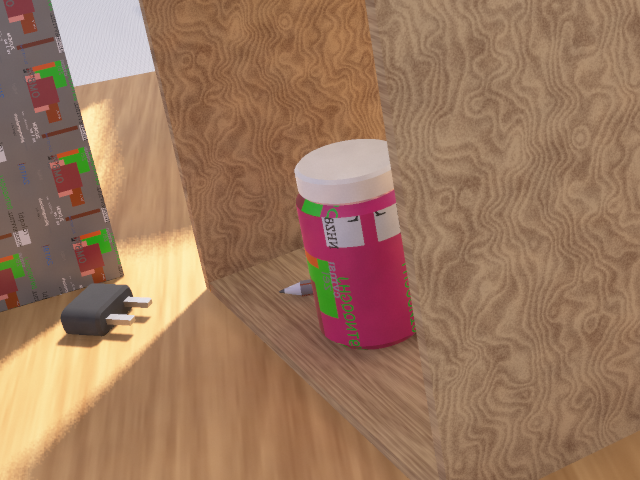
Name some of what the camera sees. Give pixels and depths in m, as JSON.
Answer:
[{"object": "plug", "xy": [101, 309], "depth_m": 0.763}]

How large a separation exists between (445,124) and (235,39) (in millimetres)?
297

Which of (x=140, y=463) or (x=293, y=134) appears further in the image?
(x=293, y=134)

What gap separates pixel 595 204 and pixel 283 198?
0.307 metres

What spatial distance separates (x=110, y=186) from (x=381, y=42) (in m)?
0.581

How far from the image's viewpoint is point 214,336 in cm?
74.4

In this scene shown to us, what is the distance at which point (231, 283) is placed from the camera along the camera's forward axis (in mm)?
789

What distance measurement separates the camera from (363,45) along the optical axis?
0.791 metres

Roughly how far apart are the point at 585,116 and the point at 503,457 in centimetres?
15.9

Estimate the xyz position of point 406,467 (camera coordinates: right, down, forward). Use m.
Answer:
(0.041, 0.109, 0.583)

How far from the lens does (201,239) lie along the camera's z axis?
782 millimetres

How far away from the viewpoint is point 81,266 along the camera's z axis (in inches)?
32.66

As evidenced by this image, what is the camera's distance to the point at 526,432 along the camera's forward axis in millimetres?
555

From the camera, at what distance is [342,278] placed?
2.169 feet

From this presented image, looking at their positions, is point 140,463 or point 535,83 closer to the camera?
point 535,83

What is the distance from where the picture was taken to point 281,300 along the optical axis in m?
0.756

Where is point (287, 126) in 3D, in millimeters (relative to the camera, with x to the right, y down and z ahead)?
(-21, -73, 784)

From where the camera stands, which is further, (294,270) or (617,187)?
(294,270)
